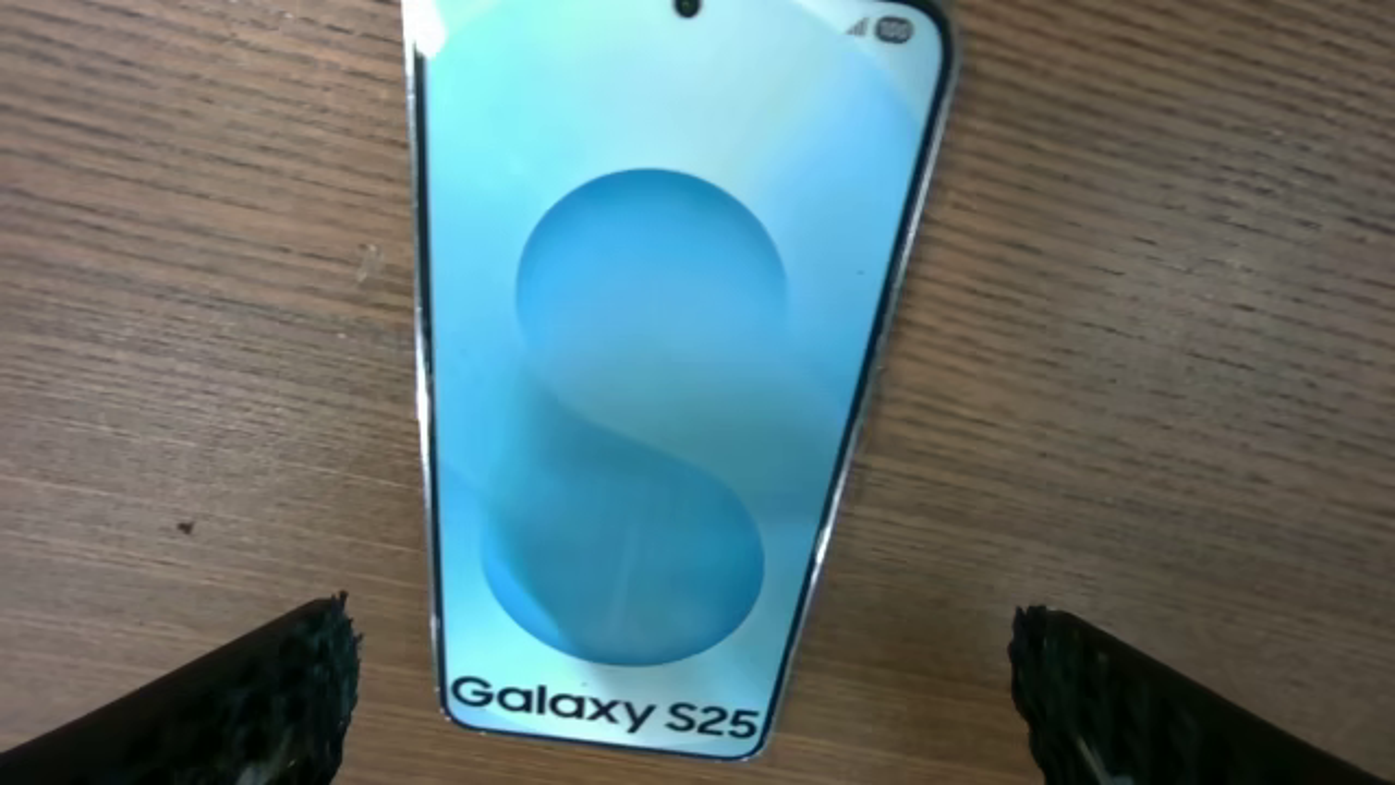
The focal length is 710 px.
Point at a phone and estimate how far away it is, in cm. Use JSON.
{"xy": [676, 145], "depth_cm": 9.6}
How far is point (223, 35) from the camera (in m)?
0.097
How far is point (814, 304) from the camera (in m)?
0.106
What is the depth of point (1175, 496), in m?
0.133
